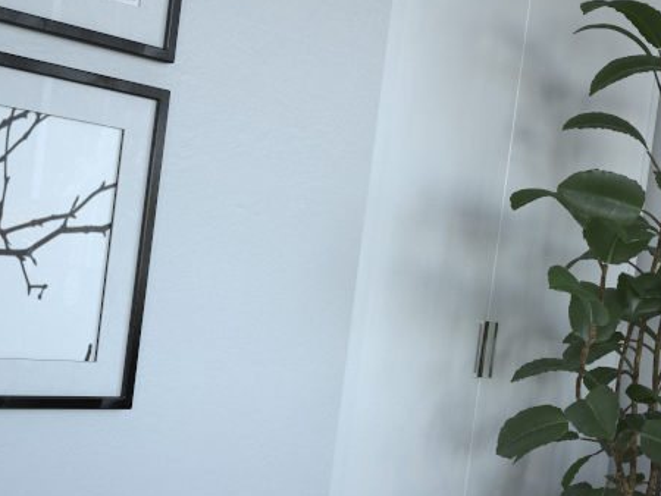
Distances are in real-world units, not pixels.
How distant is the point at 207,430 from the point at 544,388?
1152 millimetres

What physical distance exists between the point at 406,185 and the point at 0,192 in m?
1.03

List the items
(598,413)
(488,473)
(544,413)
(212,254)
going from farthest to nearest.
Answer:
1. (488,473)
2. (544,413)
3. (598,413)
4. (212,254)

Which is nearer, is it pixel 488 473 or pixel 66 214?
pixel 66 214

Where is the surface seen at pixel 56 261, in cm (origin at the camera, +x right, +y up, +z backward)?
(-42, -2, -200)

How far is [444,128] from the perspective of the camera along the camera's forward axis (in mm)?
2802

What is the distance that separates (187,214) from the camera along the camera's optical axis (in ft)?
7.21

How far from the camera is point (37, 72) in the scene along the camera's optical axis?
6.40 ft

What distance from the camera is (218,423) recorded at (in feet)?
7.49

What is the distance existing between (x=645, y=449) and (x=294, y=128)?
95cm

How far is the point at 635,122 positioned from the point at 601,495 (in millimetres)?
1112

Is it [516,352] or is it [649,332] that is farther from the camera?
[516,352]

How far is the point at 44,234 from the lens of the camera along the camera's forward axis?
6.51 ft

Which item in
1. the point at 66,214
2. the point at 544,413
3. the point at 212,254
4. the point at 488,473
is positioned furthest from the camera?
the point at 488,473

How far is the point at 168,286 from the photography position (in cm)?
218

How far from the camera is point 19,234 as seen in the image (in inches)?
76.9

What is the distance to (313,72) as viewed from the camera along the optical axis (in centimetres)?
237

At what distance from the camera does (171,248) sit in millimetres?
2179

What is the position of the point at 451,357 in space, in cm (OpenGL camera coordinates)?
(27, -24, -289)

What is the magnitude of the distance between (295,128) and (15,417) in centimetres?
73

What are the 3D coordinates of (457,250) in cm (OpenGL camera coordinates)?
(28, -1, -287)

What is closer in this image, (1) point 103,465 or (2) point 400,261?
(1) point 103,465

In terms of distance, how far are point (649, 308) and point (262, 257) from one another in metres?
0.79
